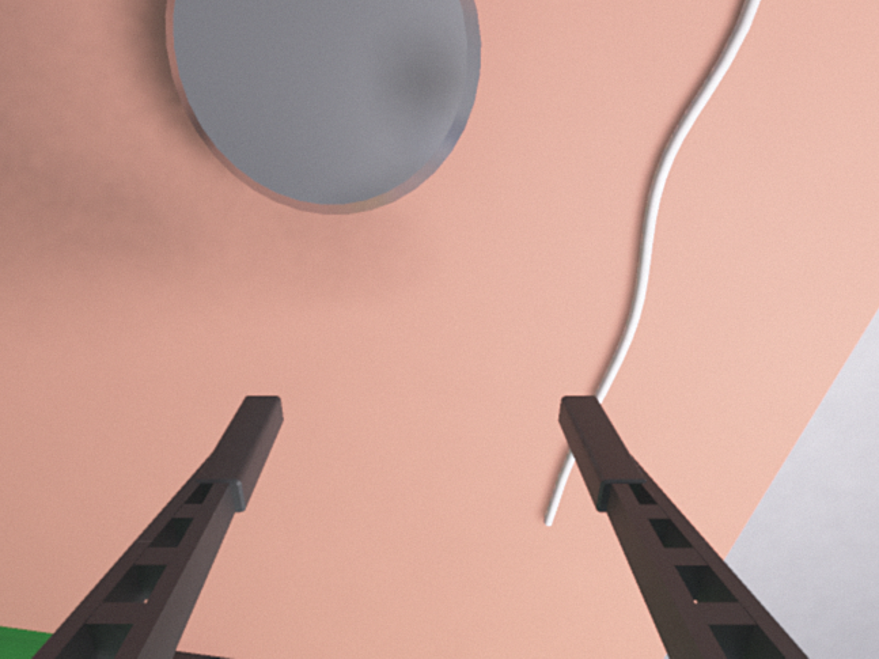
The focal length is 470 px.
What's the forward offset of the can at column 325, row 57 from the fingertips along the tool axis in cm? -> 4.1 cm
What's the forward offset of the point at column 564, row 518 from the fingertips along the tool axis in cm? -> 7.6 cm
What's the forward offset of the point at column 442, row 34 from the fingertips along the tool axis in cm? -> 4.0 cm
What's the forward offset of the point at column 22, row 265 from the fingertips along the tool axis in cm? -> 8.1 cm
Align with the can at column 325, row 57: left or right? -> left
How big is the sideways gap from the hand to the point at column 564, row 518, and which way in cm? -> right 7.0 cm
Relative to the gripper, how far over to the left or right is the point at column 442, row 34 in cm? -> right 0.5 cm
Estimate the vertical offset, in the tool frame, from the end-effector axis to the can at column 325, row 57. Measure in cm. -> up 8.1 cm
